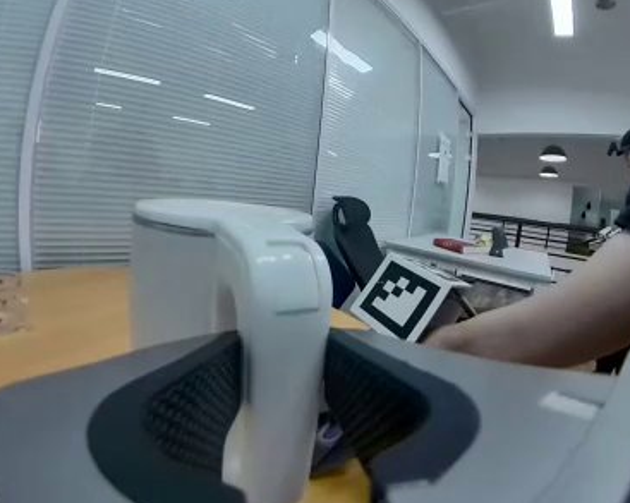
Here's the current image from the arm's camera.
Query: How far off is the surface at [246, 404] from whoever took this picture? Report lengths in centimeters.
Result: The surface at [246, 404] appears at a camera distance of 10.5 centimeters.
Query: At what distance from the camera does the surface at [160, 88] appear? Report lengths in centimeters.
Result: The distance between the lens and the surface at [160, 88] is 62.2 centimeters.
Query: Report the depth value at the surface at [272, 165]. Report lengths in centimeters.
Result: The range from the camera to the surface at [272, 165] is 99.8 centimeters.
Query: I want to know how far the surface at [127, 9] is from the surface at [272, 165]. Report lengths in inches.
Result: In the real scene, the surface at [127, 9] and the surface at [272, 165] are separated by 30.2 inches, point to point.
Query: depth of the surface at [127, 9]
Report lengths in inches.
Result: The camera sees the surface at [127, 9] at a depth of 18.0 inches.
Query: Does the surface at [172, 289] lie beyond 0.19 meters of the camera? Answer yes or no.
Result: no
